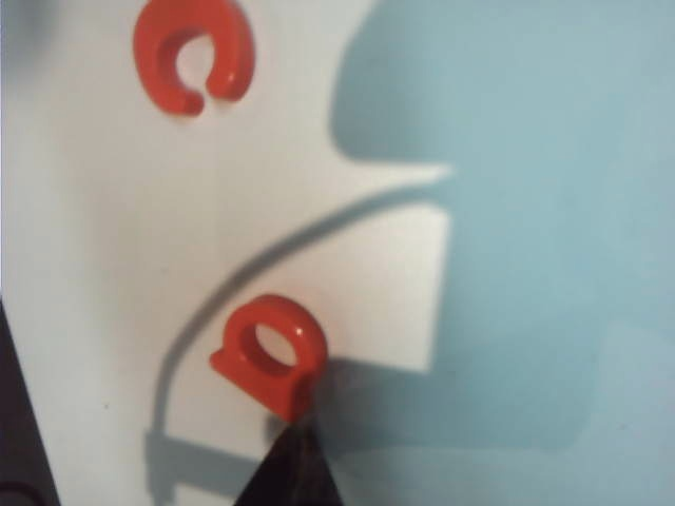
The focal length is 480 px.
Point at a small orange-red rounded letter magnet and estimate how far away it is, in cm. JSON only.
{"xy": [282, 387], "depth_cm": 9.9}
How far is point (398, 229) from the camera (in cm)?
8.8
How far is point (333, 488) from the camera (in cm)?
7.9
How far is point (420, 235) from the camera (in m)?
0.09
